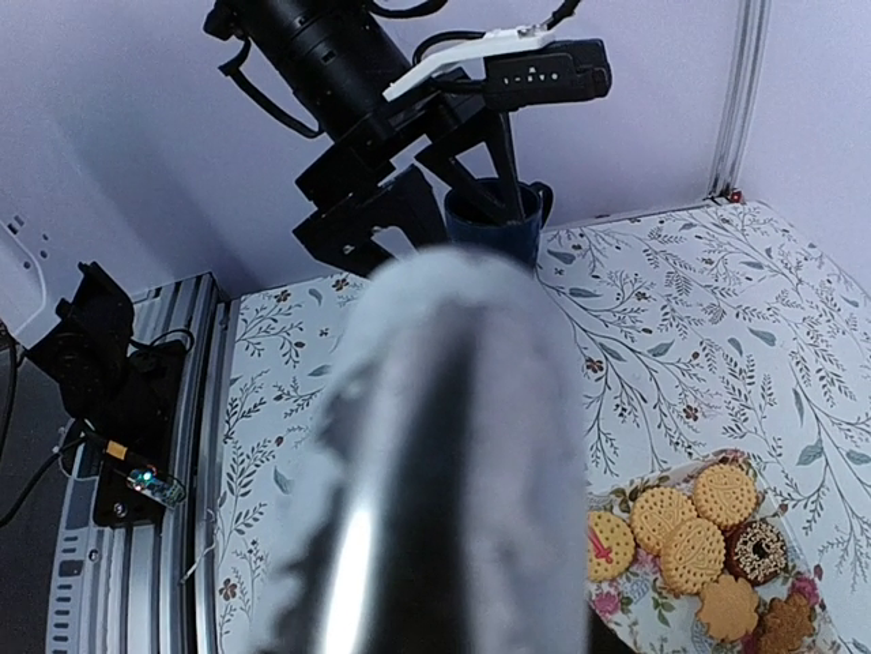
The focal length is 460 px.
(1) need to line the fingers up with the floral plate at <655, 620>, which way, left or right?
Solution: right
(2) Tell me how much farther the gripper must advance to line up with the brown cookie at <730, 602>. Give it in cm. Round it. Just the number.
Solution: 5
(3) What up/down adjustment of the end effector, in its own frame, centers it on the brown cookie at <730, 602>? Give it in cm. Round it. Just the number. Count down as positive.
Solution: 15
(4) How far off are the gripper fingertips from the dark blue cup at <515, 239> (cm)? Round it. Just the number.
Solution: 33
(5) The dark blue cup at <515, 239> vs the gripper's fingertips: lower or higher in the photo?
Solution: higher
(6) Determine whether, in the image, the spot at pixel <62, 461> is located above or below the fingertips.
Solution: above
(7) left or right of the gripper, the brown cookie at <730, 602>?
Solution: right
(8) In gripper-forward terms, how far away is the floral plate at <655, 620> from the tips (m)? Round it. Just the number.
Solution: 0.06
